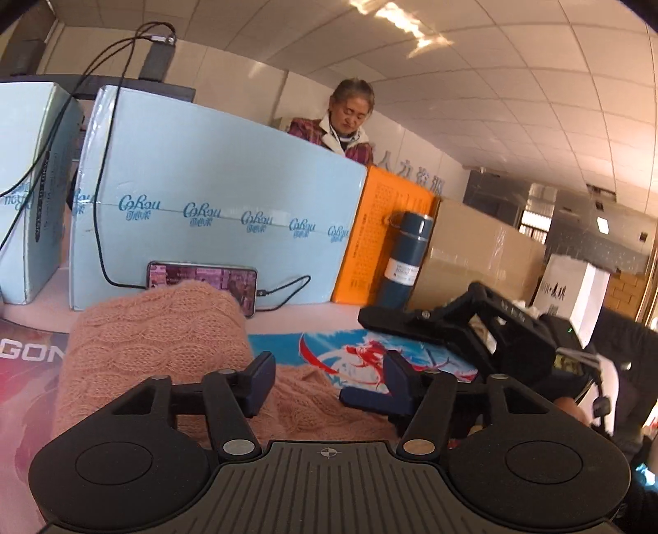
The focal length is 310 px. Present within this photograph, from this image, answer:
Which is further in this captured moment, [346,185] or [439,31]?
[439,31]

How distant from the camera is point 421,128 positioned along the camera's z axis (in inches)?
176.04

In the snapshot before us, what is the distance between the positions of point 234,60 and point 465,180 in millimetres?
4731

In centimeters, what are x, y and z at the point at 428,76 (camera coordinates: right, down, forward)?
(107.4, -226.4, 266.6)

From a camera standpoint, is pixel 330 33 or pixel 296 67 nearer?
pixel 330 33

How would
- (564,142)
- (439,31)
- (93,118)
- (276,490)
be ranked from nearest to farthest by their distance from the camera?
(276,490) → (93,118) → (439,31) → (564,142)

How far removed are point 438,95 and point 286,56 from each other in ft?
6.326

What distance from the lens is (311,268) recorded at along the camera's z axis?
0.541 meters

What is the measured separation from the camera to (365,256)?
0.625 meters

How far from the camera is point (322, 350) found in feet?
1.335

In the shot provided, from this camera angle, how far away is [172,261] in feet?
1.185

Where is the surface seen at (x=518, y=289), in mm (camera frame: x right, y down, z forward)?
(531, 17, 752)

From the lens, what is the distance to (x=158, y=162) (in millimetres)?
304

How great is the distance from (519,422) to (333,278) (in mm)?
539

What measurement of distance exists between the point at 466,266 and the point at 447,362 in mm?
312

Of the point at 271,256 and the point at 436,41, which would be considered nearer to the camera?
the point at 271,256

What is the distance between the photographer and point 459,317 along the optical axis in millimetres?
166

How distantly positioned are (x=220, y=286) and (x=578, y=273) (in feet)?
2.771

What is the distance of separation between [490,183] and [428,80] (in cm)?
308.8

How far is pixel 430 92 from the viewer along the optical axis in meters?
3.056

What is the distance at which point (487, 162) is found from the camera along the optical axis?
15.840 feet

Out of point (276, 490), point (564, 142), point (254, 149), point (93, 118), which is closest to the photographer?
point (276, 490)

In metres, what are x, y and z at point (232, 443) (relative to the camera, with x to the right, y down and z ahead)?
(-0.023, 0.037, 0.062)
